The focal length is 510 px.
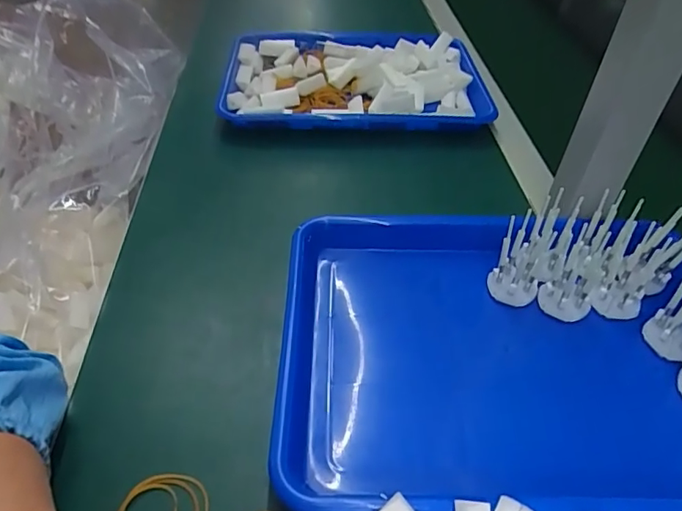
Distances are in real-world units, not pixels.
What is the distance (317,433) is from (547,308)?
208mm

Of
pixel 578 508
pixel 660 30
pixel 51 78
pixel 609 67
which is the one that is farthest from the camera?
pixel 51 78

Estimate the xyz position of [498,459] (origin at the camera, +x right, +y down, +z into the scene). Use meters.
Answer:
(0.112, 0.146, 0.370)

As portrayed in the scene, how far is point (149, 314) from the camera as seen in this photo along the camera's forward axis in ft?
1.448

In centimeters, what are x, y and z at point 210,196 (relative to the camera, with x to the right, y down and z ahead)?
(-13.5, -6.1, 53.2)

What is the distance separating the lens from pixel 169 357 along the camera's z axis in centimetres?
40.8

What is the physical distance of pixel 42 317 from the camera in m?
0.511

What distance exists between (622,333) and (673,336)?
0.034m

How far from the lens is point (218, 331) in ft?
1.403

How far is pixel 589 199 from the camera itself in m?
0.455

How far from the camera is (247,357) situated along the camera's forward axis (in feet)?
1.315

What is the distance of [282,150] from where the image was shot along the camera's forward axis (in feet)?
1.898

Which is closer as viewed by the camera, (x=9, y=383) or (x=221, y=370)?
(x=9, y=383)

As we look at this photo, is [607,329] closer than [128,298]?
Yes

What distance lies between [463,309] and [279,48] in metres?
0.508

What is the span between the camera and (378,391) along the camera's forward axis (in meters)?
0.366

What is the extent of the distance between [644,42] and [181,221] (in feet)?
1.378

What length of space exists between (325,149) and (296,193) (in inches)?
2.89

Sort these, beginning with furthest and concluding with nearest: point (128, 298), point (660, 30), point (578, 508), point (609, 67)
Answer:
1. point (128, 298)
2. point (609, 67)
3. point (660, 30)
4. point (578, 508)

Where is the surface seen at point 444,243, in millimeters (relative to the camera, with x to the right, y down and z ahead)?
(91, -10, 455)

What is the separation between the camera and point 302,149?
1.913ft

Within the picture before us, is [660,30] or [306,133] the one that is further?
[306,133]

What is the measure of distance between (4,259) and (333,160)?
0.353 m
